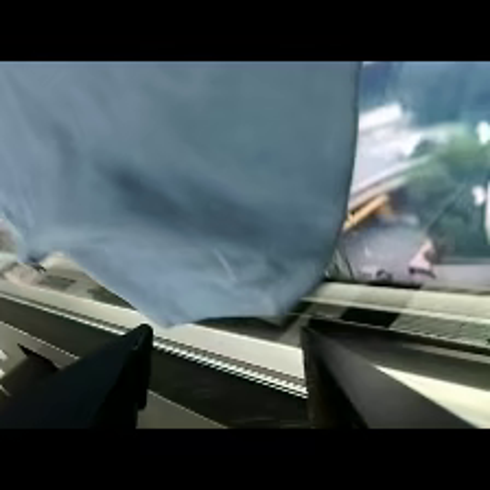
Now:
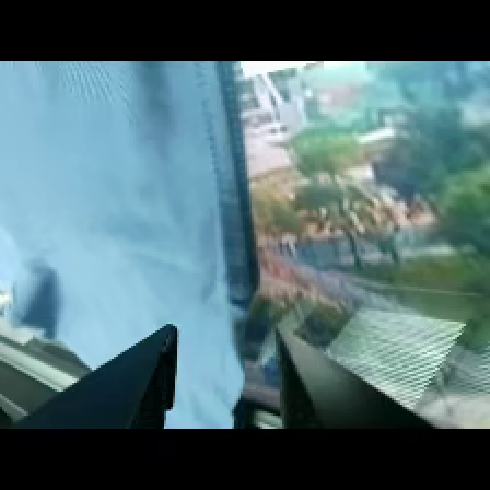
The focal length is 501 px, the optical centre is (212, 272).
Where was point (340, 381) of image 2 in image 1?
on the gripper
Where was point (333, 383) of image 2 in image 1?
on the gripper
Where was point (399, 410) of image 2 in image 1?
on the gripper
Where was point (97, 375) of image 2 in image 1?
on the gripper
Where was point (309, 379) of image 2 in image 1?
on the gripper
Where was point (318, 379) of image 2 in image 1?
on the gripper
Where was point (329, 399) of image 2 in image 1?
on the gripper
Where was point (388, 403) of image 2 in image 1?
on the gripper
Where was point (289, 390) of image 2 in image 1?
on the gripper
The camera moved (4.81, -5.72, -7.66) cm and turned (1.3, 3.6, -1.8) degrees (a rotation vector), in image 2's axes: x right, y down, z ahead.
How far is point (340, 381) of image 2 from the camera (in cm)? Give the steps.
Match in image 1: it moves with the camera, so can't triangulate
Estimated depth ≈ 12.1 cm
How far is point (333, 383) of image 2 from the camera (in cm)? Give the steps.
Match in image 1: it moves with the camera, so can't triangulate
Estimated depth ≈ 11.9 cm
